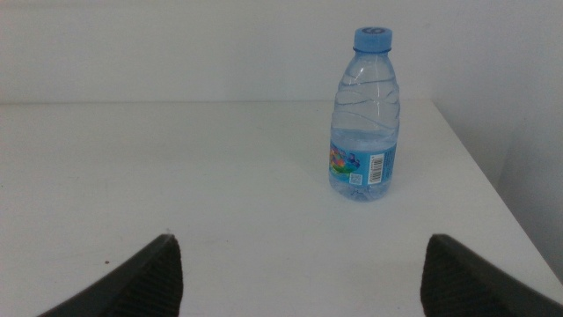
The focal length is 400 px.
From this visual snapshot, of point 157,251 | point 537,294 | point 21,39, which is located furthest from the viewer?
point 21,39

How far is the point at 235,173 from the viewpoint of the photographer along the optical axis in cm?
45.7

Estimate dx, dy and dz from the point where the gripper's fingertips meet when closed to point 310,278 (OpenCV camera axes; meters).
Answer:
(0.020, 0.062, 0.200)

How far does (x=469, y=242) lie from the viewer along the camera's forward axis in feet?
1.152

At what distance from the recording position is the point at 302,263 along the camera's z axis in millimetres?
332

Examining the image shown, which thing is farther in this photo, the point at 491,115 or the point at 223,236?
the point at 491,115

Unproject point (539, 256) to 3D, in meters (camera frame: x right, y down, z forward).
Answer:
(0.221, 0.080, 0.333)

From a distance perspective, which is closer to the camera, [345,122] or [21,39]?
[345,122]

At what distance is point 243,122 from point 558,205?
0.431 metres

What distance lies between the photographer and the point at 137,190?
0.429 meters

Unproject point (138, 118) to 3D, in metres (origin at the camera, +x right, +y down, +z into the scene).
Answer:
(-0.203, -0.063, 0.590)

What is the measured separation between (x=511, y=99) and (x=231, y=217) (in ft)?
1.595

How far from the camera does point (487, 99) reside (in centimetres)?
61.4

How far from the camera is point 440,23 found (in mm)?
558

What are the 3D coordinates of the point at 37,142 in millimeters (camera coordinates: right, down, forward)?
(-316, -25, 530)

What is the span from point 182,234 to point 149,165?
0.140 metres

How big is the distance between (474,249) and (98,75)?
558 millimetres

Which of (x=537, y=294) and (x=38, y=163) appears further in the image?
(x=38, y=163)

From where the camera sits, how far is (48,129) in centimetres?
56.2

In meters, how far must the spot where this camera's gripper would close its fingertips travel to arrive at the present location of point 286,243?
0.239

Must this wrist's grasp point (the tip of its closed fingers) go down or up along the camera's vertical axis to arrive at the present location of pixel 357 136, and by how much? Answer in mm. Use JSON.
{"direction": "up", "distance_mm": 55}

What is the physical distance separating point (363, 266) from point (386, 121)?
12.9 centimetres

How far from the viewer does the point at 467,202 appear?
15.87 inches

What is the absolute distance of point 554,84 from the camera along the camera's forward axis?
52.7 cm

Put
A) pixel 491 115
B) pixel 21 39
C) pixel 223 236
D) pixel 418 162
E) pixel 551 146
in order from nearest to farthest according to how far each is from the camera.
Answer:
pixel 223 236 → pixel 418 162 → pixel 551 146 → pixel 21 39 → pixel 491 115

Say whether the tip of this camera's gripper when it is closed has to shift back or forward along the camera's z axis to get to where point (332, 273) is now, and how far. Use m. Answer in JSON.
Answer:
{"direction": "forward", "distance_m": 0.204}

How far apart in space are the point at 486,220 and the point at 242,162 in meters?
0.264
